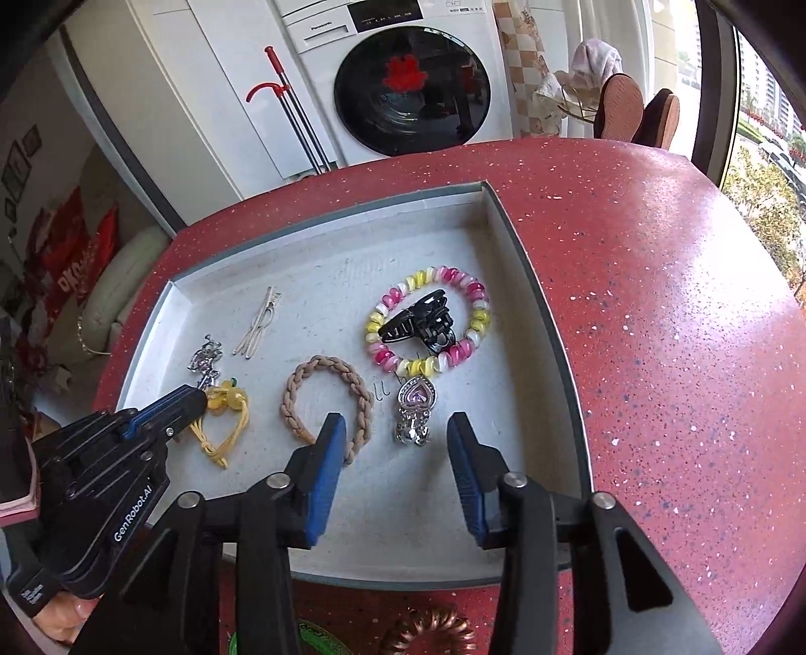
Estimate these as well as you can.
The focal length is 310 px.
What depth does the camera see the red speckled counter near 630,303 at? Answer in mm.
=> 145
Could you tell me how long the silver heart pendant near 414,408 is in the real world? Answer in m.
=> 0.031
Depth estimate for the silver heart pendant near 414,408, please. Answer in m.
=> 0.140
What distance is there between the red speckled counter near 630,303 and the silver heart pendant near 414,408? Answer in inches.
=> 5.6
